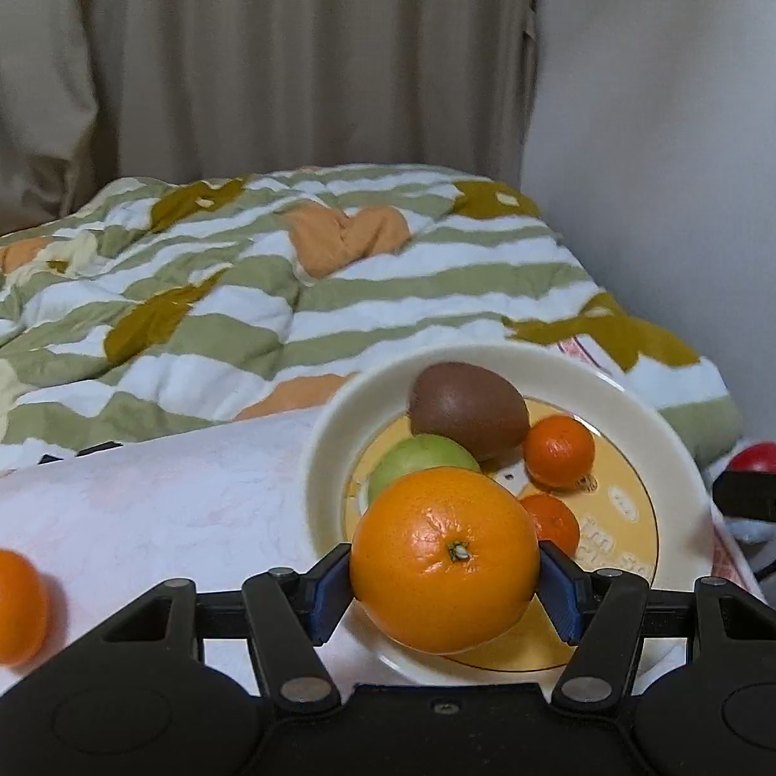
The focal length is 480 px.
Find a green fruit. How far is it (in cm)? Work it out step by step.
Location: (416, 453)
Opposite edges: (369, 476), (463, 448)
Size in pixels = sqrt((463 - 369)^2 + (476 - 448)^2) = 98 px
Real size ≈ 4.1 cm
Depth = focal length * real size / size in pixels = 480 * 4.1 / 98 = 20.1 cm
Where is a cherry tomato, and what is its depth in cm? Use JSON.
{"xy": [767, 456], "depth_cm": 15.7}
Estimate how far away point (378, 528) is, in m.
0.127
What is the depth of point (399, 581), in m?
0.120
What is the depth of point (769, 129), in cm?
44.9
